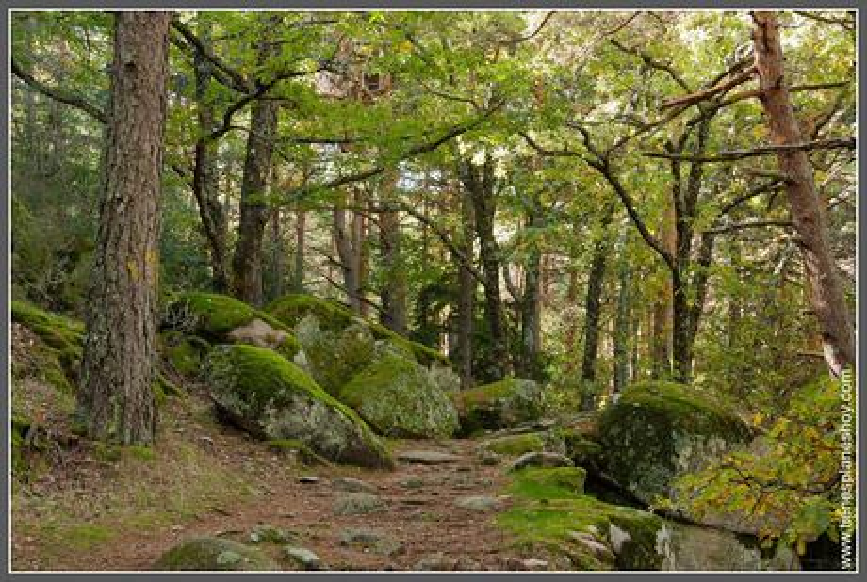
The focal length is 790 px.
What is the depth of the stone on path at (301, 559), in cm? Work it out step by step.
Edge pixels: (287, 546), (321, 569)
Physical size ≈ 24.1 cm
Size in pixels = √((321 − 287)² + (569 − 546)²) = 41 px
Distance = focal length × physical size ÷ size in pixels = 790 × 24.1 ÷ 41 = 464.4 cm
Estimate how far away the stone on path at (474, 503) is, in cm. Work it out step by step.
Edge pixels: (454, 503), (500, 503)
Physical size ≈ 39.0 cm
Size in pixels = 500 − 454 = 46 px
Distance = focal length × physical size ÷ size in pixels = 790 × 39.0 ÷ 46 = 669.8 cm
